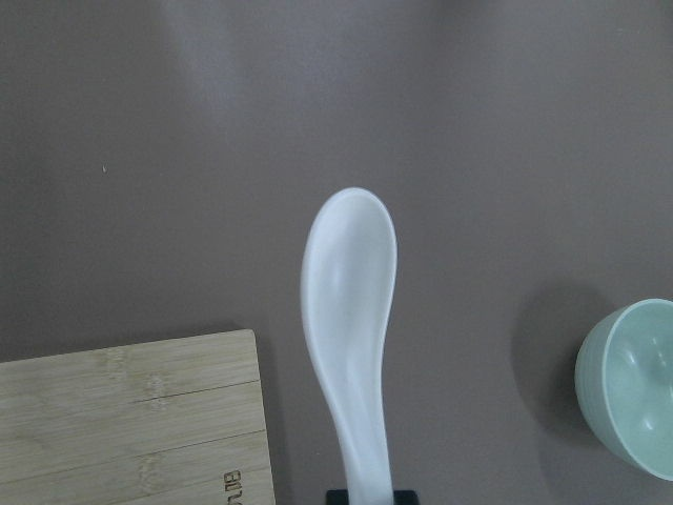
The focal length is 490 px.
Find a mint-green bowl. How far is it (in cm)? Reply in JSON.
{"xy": [625, 358], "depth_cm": 42.2}
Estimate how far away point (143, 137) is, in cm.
34.3
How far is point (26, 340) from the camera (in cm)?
29.4
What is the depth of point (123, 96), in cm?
34.4
